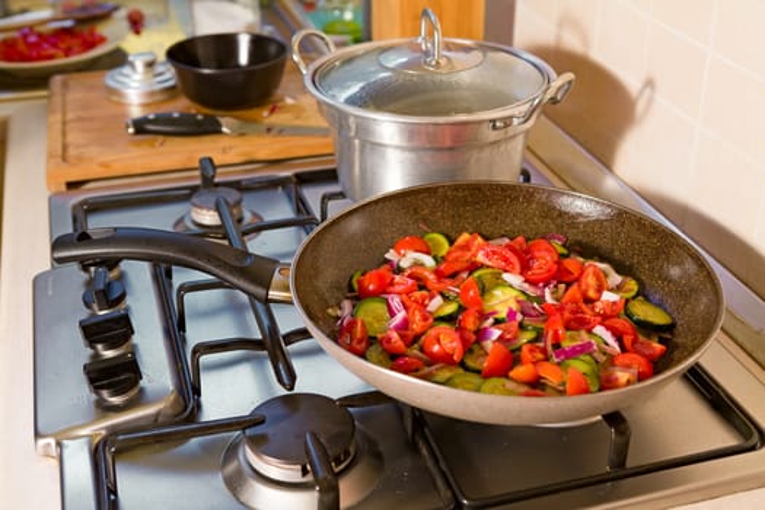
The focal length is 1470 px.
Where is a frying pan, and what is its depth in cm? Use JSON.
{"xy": [455, 216], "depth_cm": 119.3}
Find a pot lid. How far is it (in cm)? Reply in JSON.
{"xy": [427, 73], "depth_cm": 123.6}
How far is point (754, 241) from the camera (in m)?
1.145
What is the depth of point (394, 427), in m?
1.059
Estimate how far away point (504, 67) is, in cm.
125.9
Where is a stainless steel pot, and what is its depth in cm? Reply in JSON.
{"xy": [426, 108], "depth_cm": 121.6}
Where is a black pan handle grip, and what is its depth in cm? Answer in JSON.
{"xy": [174, 254], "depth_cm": 108.8}
